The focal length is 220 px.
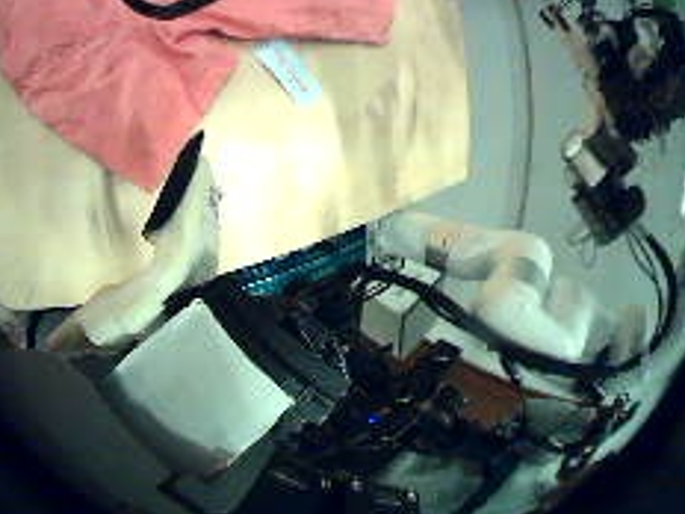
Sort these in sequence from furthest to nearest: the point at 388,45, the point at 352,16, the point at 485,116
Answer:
1. the point at 485,116
2. the point at 388,45
3. the point at 352,16

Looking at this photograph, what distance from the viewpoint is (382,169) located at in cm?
34.9

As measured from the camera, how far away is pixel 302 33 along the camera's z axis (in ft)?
0.498

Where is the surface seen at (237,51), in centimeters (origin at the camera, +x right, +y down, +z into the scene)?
(-10.7, -19.4, 14.1)

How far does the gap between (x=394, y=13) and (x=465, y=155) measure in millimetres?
461

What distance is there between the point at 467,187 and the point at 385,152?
903 mm

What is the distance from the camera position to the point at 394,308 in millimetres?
1177

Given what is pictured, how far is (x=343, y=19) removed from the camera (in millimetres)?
172

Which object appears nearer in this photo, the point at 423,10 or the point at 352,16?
the point at 352,16

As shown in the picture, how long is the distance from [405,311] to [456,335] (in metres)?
0.590

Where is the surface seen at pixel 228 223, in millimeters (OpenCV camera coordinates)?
(-124, -30, 228)

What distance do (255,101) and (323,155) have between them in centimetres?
11.1

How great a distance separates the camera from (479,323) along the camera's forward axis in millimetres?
272

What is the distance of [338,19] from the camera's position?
16.8cm

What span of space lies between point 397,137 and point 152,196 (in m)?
0.368

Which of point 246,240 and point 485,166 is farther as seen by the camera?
point 485,166

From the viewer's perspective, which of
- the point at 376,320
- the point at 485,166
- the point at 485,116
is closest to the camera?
the point at 485,116

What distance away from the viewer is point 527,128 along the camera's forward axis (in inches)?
27.26

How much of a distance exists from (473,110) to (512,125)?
0.197m

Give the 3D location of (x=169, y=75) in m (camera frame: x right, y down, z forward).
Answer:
(-0.152, -0.139, 0.112)

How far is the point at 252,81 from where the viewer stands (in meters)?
0.168

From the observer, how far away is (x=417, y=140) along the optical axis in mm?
386

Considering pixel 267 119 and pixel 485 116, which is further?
pixel 485 116
